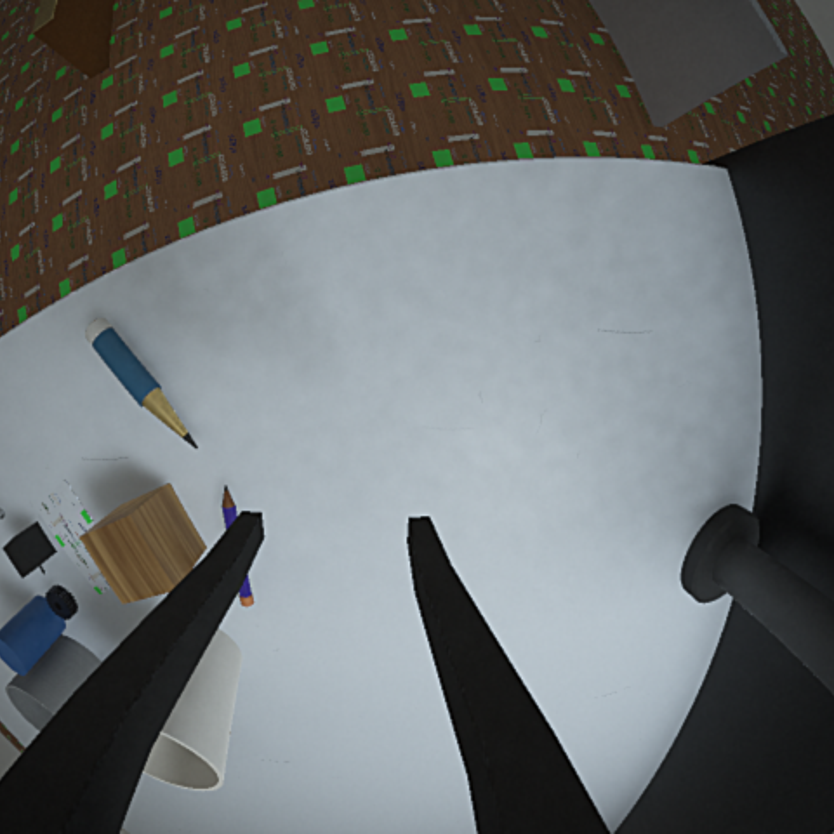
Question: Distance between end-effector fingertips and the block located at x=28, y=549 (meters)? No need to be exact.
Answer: 0.28 meters.

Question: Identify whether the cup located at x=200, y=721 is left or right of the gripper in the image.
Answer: Left.

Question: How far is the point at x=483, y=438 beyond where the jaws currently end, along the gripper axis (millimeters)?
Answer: 107 millimeters.

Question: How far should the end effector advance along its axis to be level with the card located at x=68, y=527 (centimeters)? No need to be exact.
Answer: 10 centimeters.

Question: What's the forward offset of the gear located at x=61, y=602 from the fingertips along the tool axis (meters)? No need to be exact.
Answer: 0.09 meters.

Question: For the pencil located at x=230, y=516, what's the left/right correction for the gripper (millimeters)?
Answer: Left 73 millimeters.

